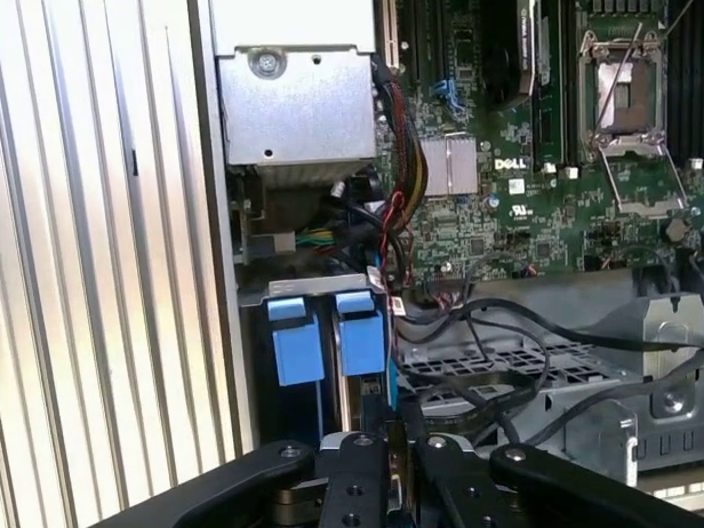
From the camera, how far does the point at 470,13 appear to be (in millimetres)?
343

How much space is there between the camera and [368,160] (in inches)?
7.81

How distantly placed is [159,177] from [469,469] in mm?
311

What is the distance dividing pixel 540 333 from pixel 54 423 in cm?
38.8

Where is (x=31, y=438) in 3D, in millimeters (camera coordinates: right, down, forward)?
(-235, 128, 325)

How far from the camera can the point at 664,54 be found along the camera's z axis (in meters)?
0.376

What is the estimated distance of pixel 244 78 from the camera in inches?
7.16

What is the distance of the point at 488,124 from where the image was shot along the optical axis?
13.92 inches

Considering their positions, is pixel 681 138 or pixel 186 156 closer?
pixel 186 156

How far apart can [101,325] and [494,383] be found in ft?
0.943

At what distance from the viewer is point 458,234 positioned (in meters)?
0.357

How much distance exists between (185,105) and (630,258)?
383mm

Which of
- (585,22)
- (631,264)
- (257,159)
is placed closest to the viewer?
(257,159)

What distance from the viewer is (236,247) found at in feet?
0.689

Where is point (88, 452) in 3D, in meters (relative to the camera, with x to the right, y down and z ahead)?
(-0.198, 0.141, 0.333)

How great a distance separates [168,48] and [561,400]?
0.367 m

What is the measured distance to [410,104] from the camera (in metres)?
0.341

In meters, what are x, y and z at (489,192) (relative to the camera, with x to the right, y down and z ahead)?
(0.108, -0.056, 0.356)

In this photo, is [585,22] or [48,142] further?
[585,22]

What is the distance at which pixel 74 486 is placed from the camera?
332 millimetres

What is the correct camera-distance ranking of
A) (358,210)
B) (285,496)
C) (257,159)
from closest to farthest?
(285,496) < (257,159) < (358,210)

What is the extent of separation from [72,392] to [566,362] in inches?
14.57

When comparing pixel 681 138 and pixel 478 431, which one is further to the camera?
pixel 681 138
